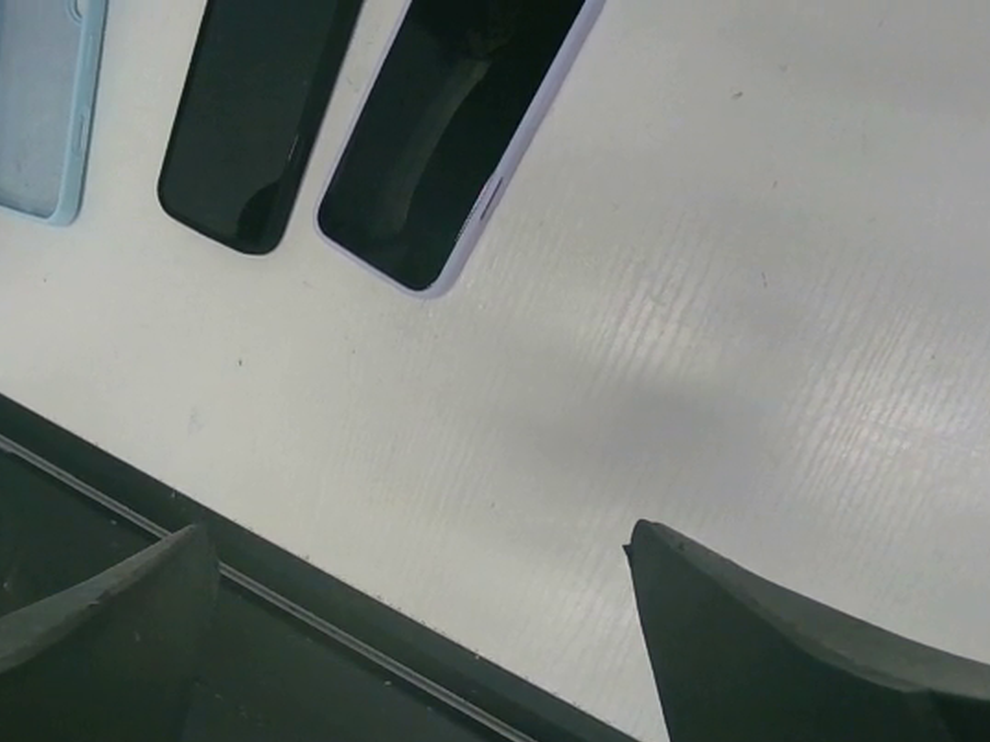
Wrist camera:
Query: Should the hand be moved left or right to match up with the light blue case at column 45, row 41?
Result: Going by the photo, left.
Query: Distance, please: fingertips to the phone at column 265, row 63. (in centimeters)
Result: Around 27.9 centimeters to the phone at column 265, row 63.
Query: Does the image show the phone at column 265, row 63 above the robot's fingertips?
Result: Yes.
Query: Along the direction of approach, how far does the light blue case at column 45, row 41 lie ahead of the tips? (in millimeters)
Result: 341 millimeters in the pointing direction.
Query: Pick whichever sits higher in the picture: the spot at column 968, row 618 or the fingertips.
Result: In the picture, the fingertips appear higher than the spot at column 968, row 618.
